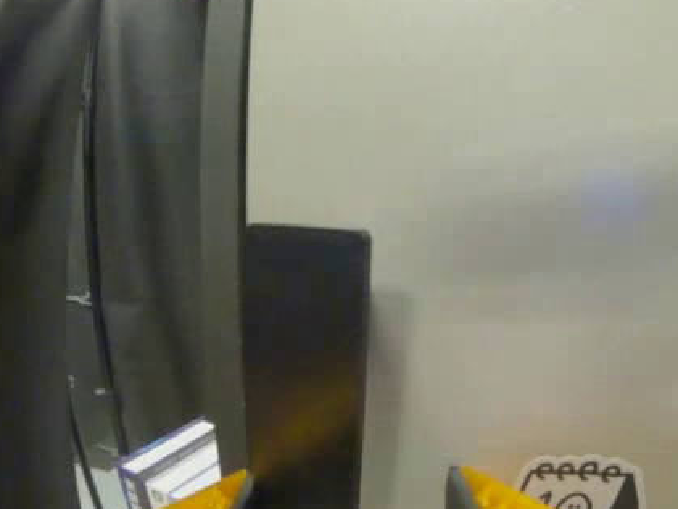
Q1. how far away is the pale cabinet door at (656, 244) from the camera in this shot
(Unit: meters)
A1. 0.105

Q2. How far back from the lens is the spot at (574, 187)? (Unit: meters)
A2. 0.111

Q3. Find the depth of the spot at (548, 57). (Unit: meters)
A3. 0.109

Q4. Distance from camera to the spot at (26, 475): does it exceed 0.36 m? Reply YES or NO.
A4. YES

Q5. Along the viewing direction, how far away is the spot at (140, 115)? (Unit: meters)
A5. 0.825

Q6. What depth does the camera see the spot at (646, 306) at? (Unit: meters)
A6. 0.107

